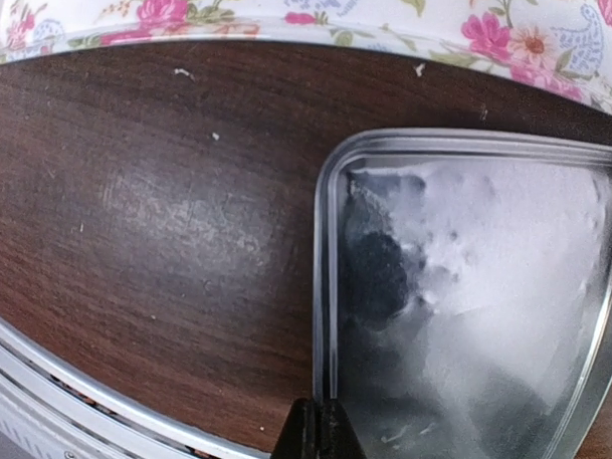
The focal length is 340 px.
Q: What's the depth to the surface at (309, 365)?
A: About 110mm.
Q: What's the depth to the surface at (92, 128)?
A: About 98mm.
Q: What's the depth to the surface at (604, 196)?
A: About 84mm.
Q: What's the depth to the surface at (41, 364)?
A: About 129mm.
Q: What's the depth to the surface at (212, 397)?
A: About 119mm.
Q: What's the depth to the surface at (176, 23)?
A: About 76mm.
